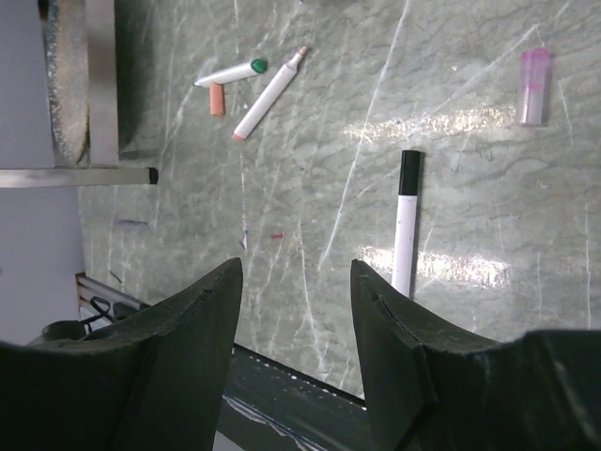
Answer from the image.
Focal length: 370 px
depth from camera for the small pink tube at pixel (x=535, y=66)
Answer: 20.1 centimeters.
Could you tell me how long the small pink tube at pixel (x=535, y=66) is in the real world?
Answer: 4.2 centimeters.
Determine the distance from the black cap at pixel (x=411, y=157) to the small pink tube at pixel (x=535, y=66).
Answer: 8.4 centimeters.
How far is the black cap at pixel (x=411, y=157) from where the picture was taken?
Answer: 24.6 centimeters.
